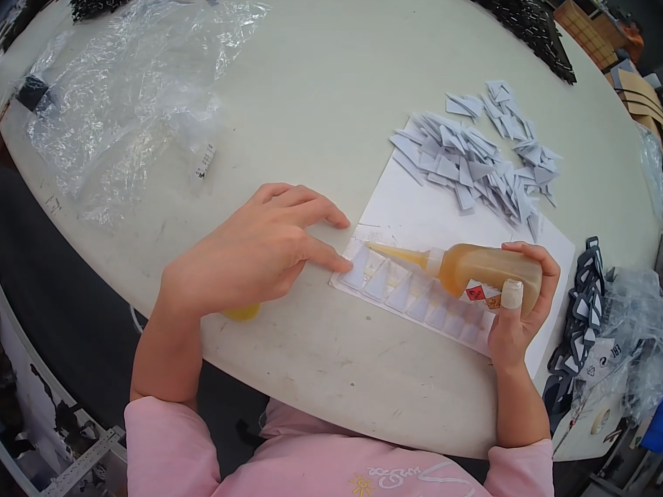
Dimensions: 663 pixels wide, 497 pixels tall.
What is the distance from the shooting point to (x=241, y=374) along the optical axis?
0.845 feet

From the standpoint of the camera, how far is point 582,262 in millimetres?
322

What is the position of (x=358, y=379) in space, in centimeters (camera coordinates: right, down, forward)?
(2.9, 14.6, 27.3)

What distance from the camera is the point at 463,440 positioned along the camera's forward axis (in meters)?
0.280

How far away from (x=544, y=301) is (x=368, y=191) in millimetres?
224

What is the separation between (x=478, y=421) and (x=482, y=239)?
26.7 cm

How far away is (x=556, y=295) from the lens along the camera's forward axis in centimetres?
32.2

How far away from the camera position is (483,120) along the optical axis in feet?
1.057

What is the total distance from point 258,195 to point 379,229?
0.133m

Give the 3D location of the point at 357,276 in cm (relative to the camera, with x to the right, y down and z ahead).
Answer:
(2.7, 2.9, 28.1)

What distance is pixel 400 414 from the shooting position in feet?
0.903

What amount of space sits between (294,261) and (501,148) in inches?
13.58

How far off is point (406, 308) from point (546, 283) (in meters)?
0.156

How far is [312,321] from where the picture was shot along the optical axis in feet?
0.896

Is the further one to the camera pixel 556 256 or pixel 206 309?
pixel 556 256

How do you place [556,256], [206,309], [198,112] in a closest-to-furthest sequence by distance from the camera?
[206,309] < [198,112] < [556,256]

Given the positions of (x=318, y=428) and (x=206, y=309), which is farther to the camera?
(x=318, y=428)

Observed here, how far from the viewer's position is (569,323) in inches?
11.77

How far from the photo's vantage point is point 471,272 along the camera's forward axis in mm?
218

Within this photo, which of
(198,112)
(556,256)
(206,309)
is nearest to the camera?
(206,309)

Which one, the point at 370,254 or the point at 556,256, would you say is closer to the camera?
the point at 370,254

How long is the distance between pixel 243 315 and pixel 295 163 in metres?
0.173

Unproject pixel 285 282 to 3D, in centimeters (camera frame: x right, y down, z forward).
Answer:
(-3.7, 2.7, 21.0)
